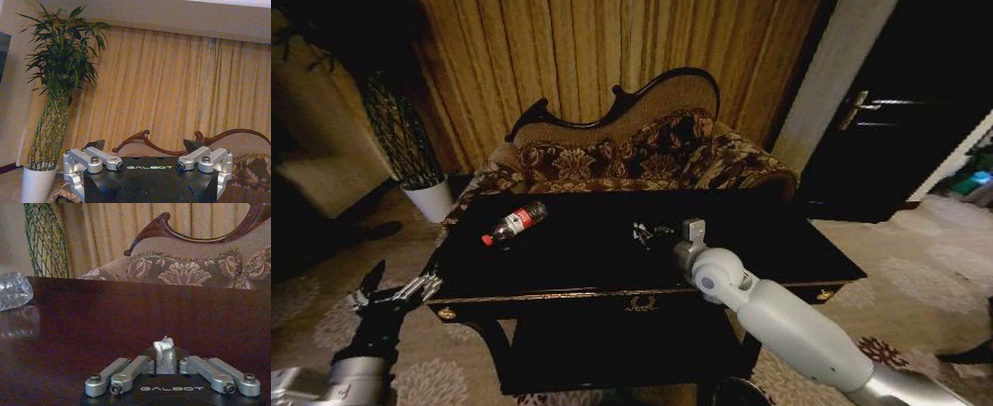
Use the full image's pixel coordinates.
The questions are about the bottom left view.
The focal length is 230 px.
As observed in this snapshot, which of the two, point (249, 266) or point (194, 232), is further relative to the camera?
point (194, 232)

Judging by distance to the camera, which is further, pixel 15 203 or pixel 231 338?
pixel 15 203

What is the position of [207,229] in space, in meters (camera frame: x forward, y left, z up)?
(1.972, -0.636, 0.660)

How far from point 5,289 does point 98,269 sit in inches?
41.83

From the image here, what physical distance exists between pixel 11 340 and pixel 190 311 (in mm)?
264

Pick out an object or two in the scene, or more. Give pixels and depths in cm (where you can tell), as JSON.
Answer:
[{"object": "crumpled white paper wad", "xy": [164, 347]}, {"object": "tabletop", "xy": [85, 334], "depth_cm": 32.9}]

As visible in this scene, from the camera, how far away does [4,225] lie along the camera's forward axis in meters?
2.48

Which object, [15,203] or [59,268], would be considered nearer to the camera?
[59,268]

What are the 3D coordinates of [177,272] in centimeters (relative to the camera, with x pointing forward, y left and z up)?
(139.2, -25.9, 19.8)

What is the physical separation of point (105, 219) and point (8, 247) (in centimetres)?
109.2

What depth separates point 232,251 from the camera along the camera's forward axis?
1304 mm

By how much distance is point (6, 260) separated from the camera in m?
2.54

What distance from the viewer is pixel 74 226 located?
8.314 feet

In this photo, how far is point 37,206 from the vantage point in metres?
1.83

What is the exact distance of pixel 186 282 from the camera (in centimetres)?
136.0

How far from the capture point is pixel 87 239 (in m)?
2.51

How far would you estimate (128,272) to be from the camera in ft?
5.01

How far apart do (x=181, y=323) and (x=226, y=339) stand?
0.231 ft
